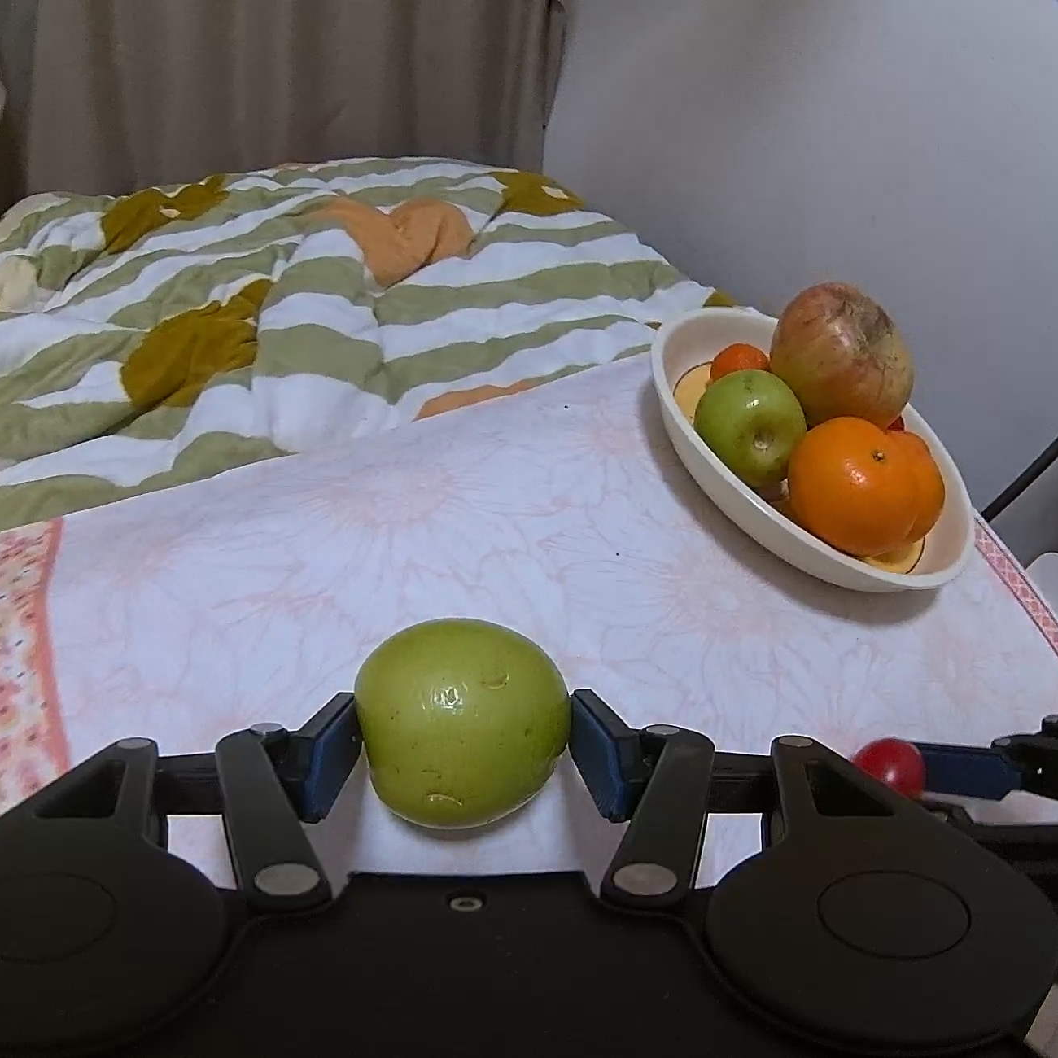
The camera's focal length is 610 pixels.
**Question:** what depth is the bowl near <685, 343> at
Report lengths in millimetres. Use a full sentence.
**Answer:** The bowl near <685, 343> appears at a camera distance of 293 mm.

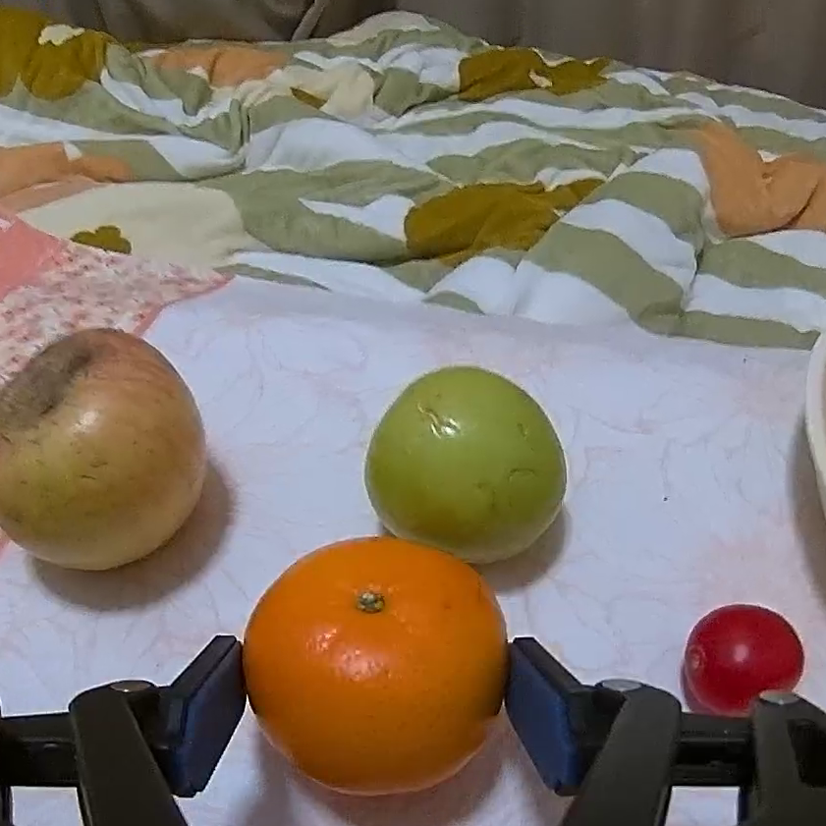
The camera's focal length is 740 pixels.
**Question:** what depth is the orange near <378, 642> at
Report lengths in millimetres. Use a full sentence.
**Answer:** The orange near <378, 642> appears at a camera distance of 124 mm.

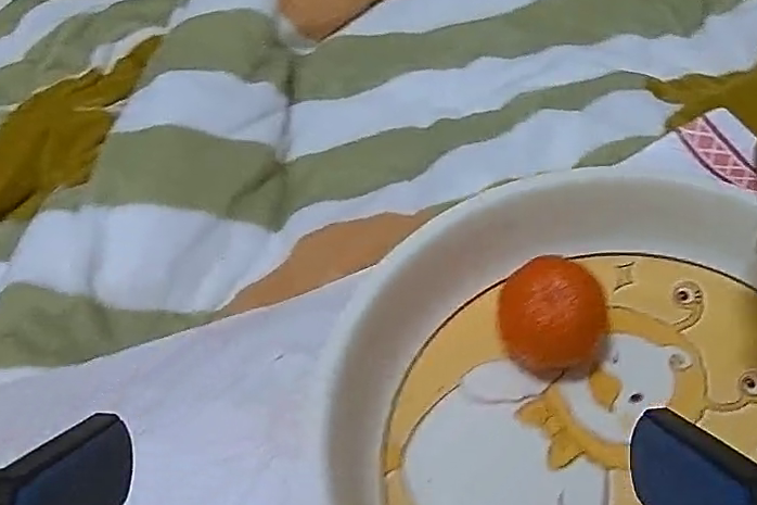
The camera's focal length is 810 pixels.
**Question:** what depth is the orange near <552, 311> at
Report lengths in millimetres. Use a full sentence.
**Answer:** The orange near <552, 311> appears at a camera distance of 247 mm.

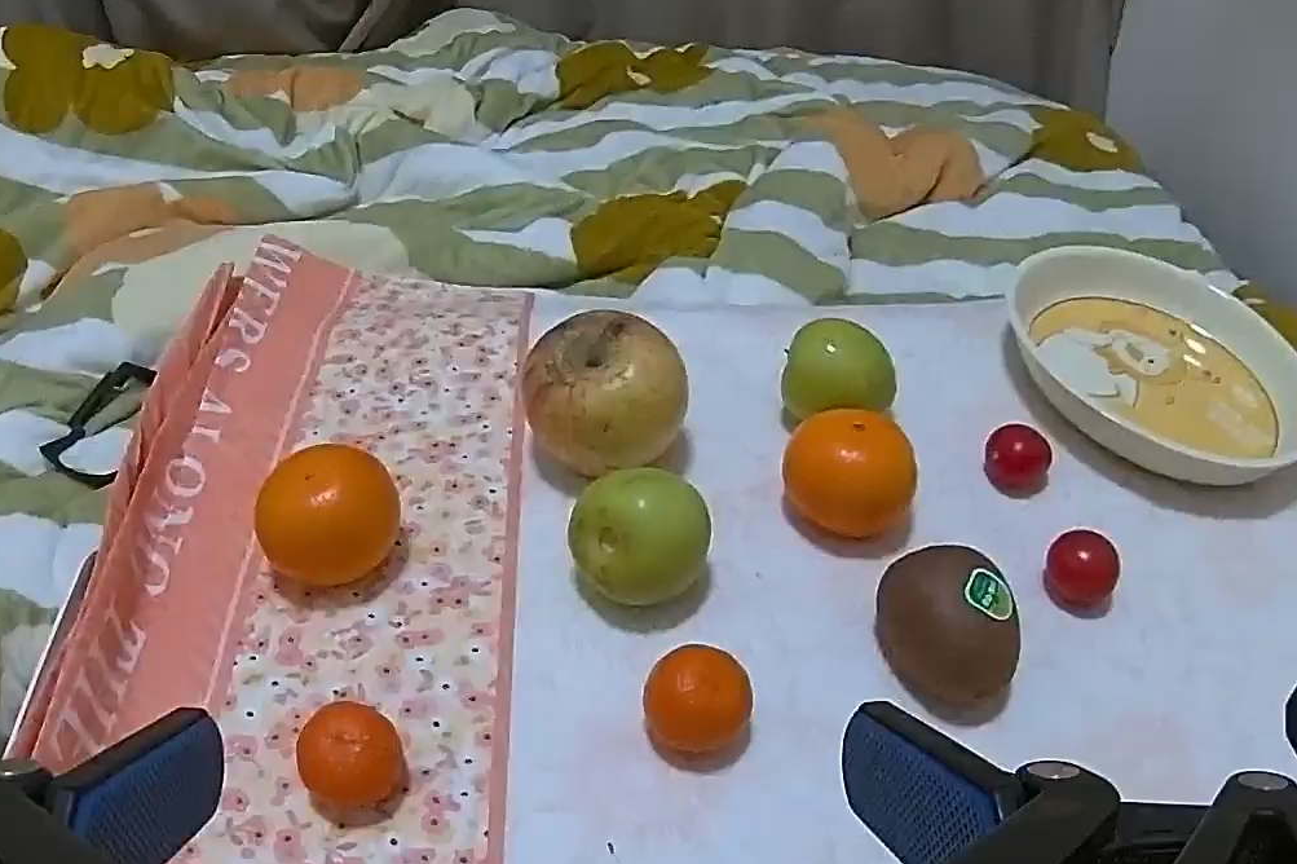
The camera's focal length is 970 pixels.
**Question:** what depth is the orange near <327, 512> at
Report lengths in millimetres. Use a full sentence.
**Answer:** The orange near <327, 512> appears at a camera distance of 366 mm.

